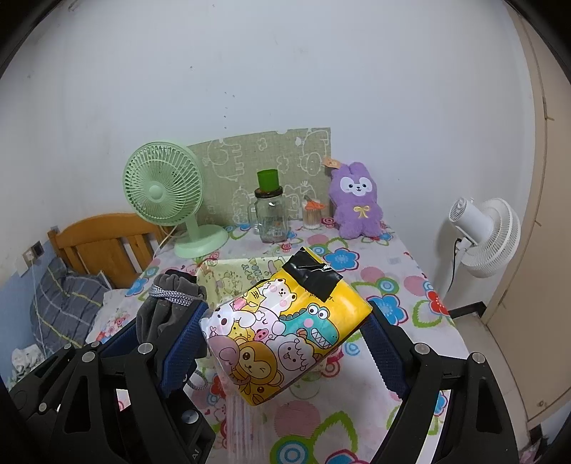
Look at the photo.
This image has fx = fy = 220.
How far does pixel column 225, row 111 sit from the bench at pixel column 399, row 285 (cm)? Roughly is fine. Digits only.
64
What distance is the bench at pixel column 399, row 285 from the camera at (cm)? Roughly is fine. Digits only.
39
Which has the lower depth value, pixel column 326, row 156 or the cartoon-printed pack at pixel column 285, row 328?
cartoon-printed pack at pixel column 285, row 328
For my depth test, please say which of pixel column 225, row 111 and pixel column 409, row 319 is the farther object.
pixel column 225, row 111
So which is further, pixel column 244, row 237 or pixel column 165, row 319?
pixel column 244, row 237
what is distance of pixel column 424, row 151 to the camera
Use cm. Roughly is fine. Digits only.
57
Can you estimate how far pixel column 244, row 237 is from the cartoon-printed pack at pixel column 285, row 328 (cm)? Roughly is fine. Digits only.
56
